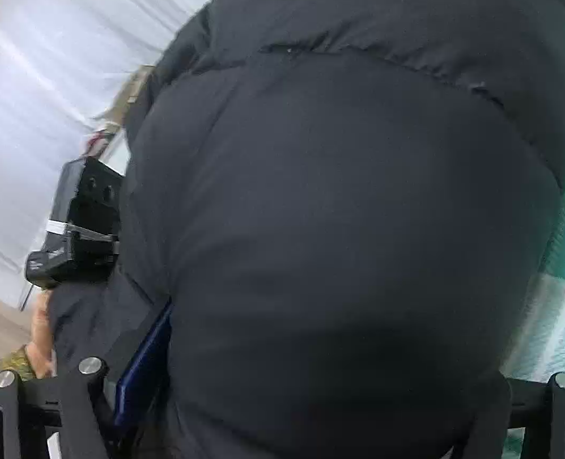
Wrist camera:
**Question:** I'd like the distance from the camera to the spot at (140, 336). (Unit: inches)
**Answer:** 3.4

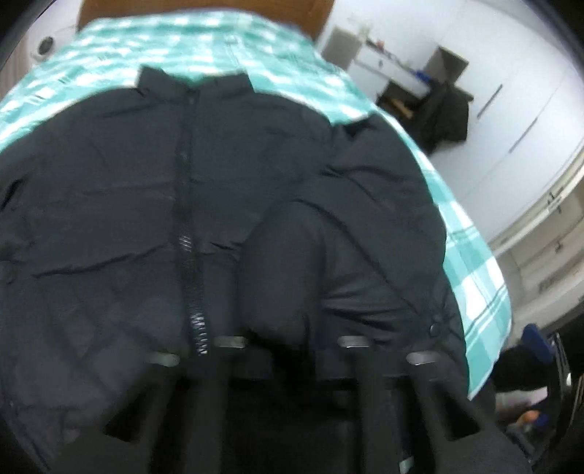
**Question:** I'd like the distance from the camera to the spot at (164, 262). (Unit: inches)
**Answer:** 5.3

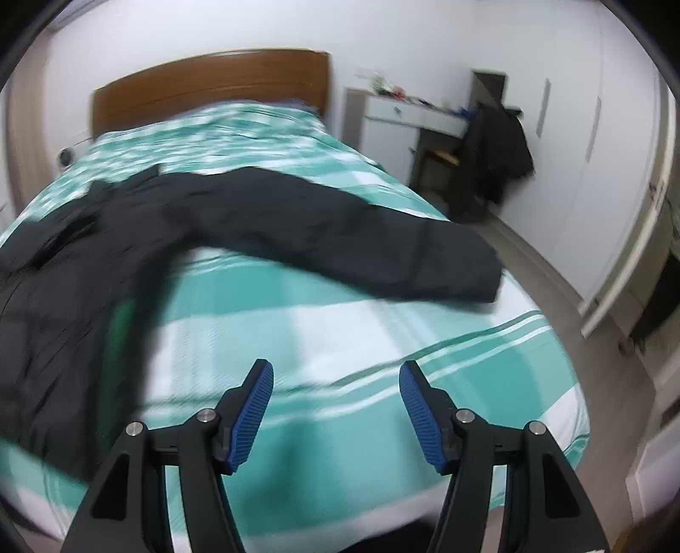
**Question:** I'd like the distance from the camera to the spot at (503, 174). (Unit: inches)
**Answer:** 59.0

